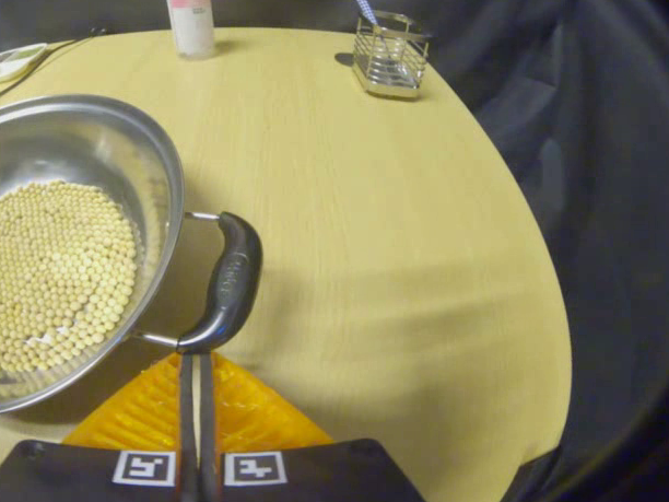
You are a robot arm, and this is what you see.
The camera is separated from the surface at (x=54, y=320) by 6.7 inches.
The distance between the lens and the table @ (x=368, y=182) is 12.1 inches.
The surface at (x=310, y=359) is at a depth of 8.3 inches.
